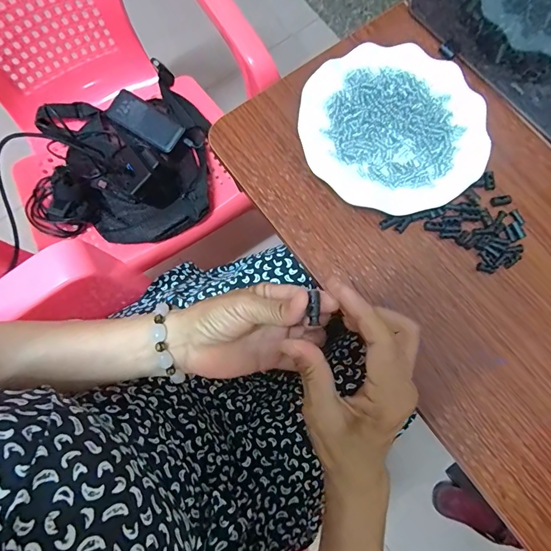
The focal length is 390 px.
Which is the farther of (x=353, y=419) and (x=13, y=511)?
(x=353, y=419)

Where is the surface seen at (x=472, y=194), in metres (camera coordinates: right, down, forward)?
(0.199, -0.082, 0.392)

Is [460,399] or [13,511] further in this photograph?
[460,399]

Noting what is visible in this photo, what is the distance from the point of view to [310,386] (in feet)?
0.864

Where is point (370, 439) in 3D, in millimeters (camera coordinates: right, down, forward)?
(61, 105, 250)

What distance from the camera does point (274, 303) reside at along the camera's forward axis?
0.288m

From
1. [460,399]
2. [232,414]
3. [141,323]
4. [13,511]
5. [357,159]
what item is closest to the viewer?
[13,511]

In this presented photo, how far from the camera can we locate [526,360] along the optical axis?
361mm

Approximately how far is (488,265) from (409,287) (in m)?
0.077

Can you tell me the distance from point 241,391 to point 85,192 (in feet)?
1.215

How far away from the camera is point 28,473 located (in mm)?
206

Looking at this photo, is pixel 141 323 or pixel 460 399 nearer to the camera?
pixel 141 323

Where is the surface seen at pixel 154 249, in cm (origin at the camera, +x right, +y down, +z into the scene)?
(-19.0, -4.1, 61.1)

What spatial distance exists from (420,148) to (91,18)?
1.737ft

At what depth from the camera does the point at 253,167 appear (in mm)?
404

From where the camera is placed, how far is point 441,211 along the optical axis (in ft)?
1.270

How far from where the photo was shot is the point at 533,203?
393mm

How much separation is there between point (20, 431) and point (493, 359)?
1.230ft

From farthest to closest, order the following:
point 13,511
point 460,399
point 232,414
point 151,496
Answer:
1. point 232,414
2. point 460,399
3. point 151,496
4. point 13,511

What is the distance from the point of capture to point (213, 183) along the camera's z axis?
0.637 metres

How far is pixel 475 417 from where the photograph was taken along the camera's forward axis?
1.166ft

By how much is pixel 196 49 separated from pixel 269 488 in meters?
1.033

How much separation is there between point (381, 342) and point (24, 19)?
0.660m
